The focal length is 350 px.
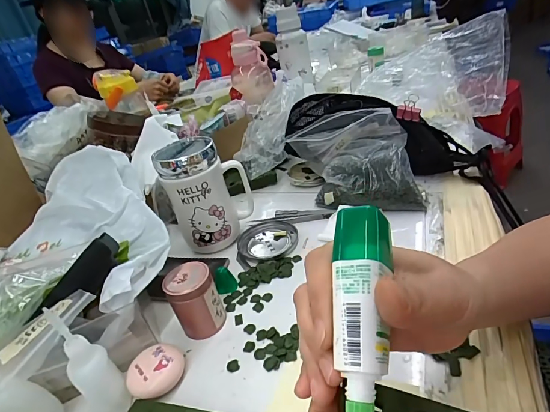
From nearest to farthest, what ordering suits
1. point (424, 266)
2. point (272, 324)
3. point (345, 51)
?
1. point (424, 266)
2. point (272, 324)
3. point (345, 51)

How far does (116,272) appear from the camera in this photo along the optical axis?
318 mm

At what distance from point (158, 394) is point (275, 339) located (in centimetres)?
10.8

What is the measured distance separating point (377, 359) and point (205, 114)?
622 millimetres

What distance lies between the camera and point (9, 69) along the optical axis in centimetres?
229.7

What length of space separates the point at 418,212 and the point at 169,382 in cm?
35.1

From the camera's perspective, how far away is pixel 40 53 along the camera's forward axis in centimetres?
132.9

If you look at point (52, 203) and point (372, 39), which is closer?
point (52, 203)

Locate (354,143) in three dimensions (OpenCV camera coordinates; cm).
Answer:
(12.0, -9.3, 51.7)

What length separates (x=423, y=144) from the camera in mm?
526

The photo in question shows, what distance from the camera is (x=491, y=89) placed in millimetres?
611

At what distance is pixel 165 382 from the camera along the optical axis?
30.1cm

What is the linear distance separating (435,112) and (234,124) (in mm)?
377

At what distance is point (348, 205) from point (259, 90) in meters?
0.56

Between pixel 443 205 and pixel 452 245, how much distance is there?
0.08 metres

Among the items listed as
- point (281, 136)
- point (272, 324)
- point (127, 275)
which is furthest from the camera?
point (281, 136)

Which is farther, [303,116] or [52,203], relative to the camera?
[303,116]

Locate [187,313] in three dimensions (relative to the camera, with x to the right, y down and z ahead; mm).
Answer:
(-84, 105, 345)

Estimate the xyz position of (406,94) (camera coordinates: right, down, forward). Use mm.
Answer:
(258, -218, 676)

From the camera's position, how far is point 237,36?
0.81 m

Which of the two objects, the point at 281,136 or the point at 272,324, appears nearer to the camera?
the point at 272,324

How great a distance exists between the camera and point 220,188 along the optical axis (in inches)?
17.41

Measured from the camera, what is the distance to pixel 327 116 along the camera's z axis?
49.7 cm
